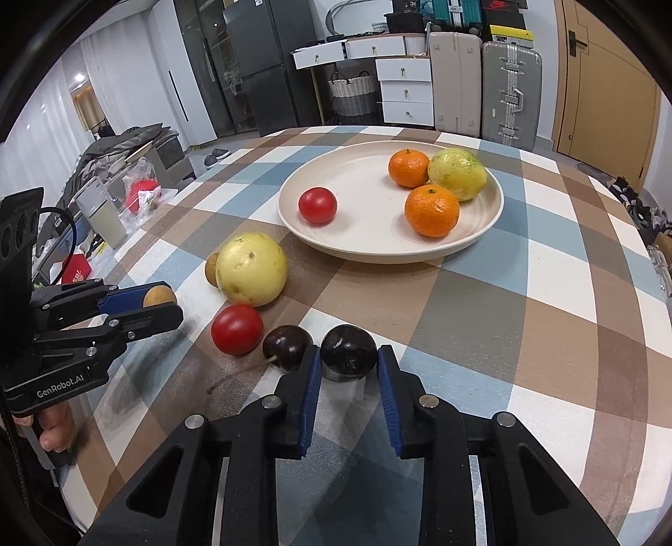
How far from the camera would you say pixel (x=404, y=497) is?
Its depth is about 9.7 cm.
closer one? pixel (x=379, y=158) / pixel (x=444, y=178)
It's pixel (x=444, y=178).
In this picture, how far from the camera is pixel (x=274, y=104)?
Its depth is about 184.3 cm.
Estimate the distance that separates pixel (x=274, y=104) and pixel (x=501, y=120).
roughly 189.4 cm
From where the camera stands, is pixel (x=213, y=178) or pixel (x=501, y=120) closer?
Pixel (x=213, y=178) is nearer.
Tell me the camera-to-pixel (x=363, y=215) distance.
It's roughly 23.4 cm from the lens.
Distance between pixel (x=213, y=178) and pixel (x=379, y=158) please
They're about 30.9 cm apart.
